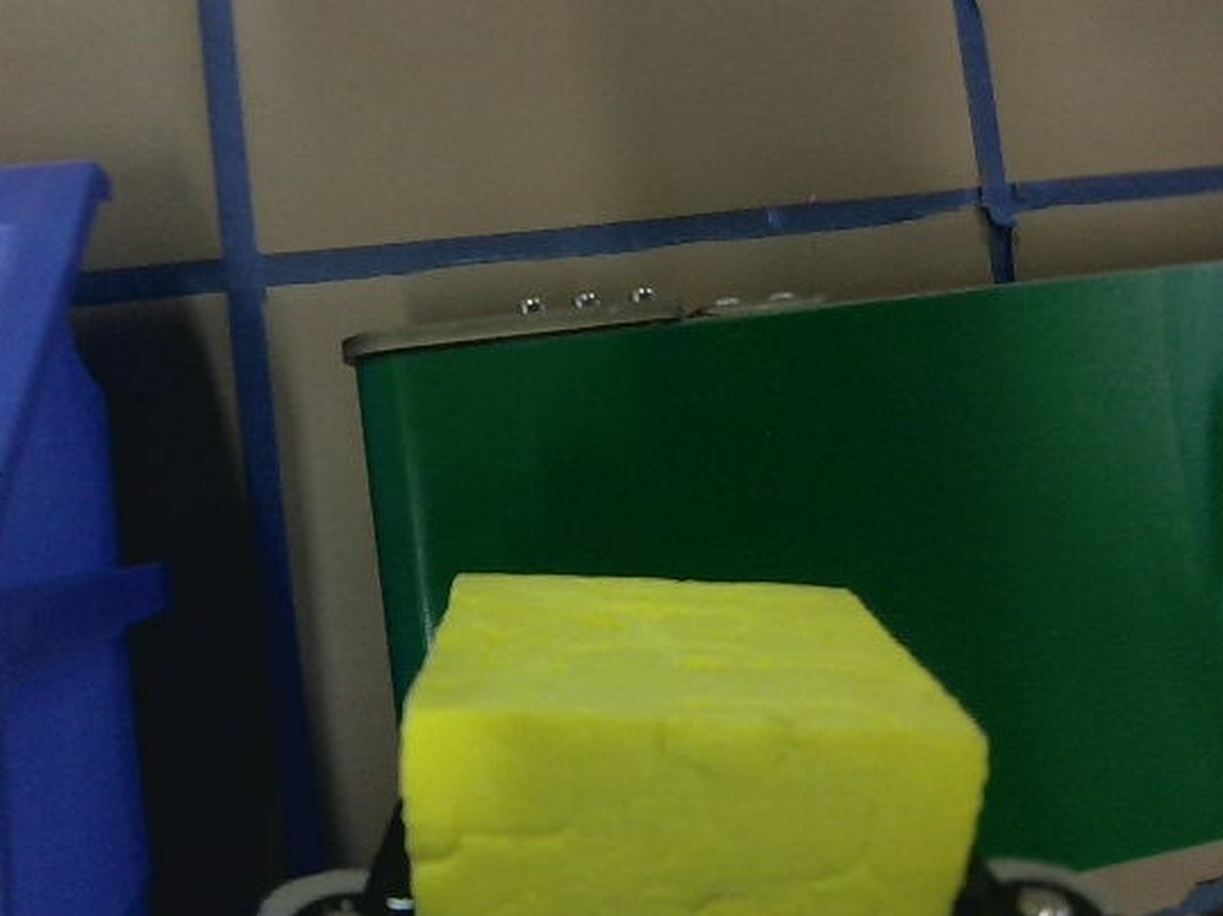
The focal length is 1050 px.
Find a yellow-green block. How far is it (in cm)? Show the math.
Position in the image: (664, 778)
Opposite edges: (403, 773), (985, 773)
Size in the image = 985 − 403 = 582 px
True size ≈ 6.2 cm
Distance from the camera = focal length × true size / size in the image = 1050 × 6.2 / 582 = 11.2 cm
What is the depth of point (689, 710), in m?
0.112
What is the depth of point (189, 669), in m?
0.298
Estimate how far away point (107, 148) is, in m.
0.307
